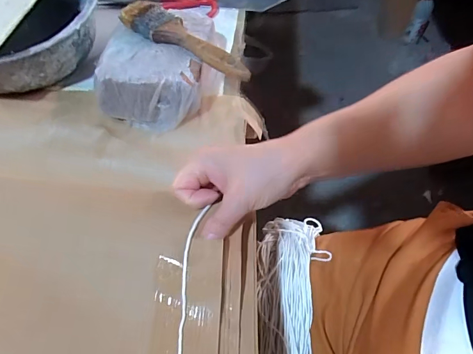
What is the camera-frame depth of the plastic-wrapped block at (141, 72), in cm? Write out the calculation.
Edge pixels: (96, 64), (199, 103)
Real size parallel to the image plane: about 12.6 cm
Apparent size = sqrt((199 - 96)^2 + (103 - 64)^2) = 110 px
Focal length: about 360 px
Distance = focal length * real size / apparent size = 360 * 12.6 / 110 = 41.2 cm
